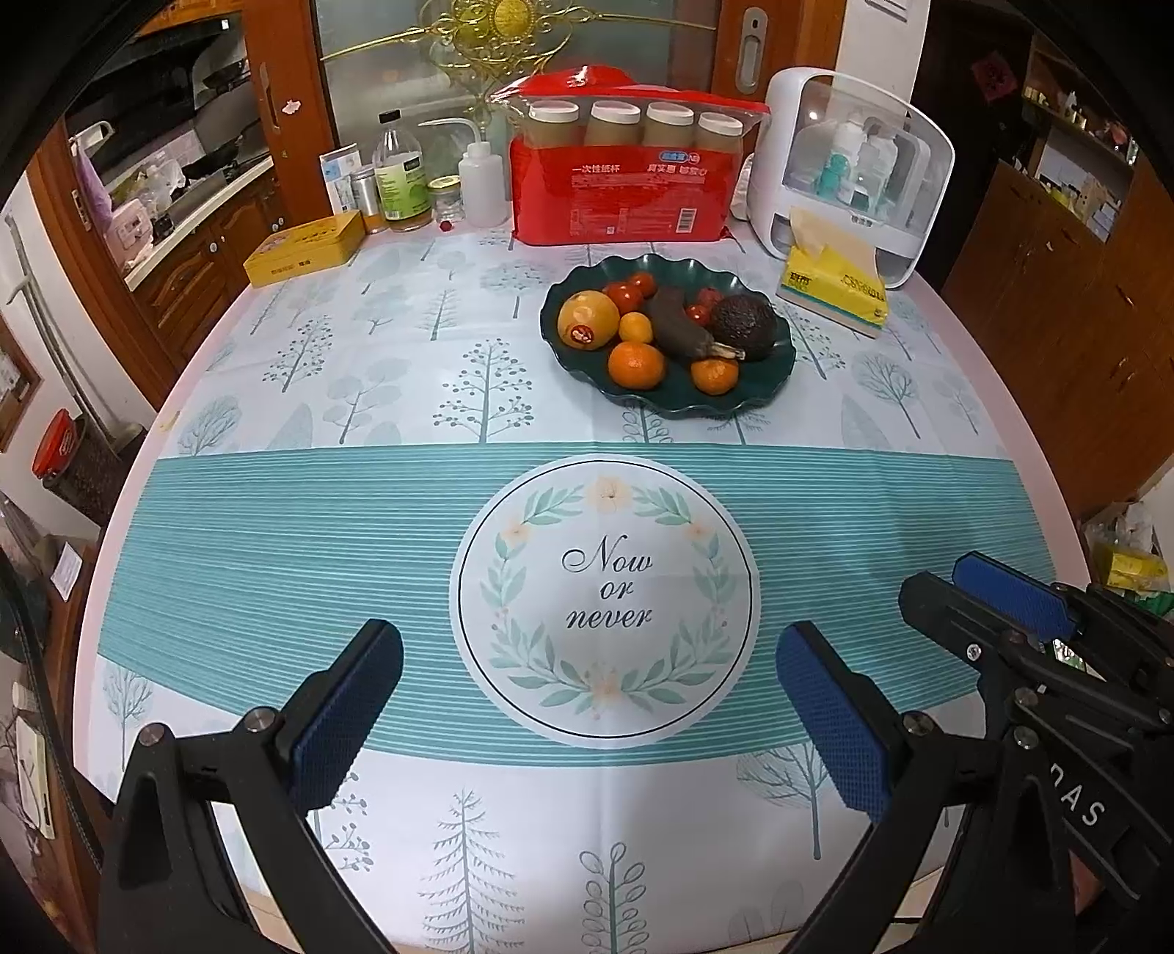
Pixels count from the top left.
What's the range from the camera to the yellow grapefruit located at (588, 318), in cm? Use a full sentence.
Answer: From where the picture was taken, the yellow grapefruit located at (588, 318) is about 35.9 centimetres away.
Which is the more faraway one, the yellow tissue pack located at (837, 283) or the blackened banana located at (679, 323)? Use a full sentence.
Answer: Ranking the yellow tissue pack located at (837, 283) and the blackened banana located at (679, 323) by depth, the farther comes out as the yellow tissue pack.
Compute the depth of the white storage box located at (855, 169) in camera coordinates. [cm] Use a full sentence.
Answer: The z-distance from the camera to the white storage box located at (855, 169) is 40.7 centimetres.
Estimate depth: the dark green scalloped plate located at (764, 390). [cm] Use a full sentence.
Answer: The dark green scalloped plate located at (764, 390) has a depth from the camera of 35.3 centimetres.
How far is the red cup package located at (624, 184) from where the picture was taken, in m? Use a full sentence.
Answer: The z-distance from the camera to the red cup package located at (624, 184) is 0.433 metres.
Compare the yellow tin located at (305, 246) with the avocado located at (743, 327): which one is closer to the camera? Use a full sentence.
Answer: Of the yellow tin located at (305, 246) and the avocado located at (743, 327), the lower depth value goes to the avocado.
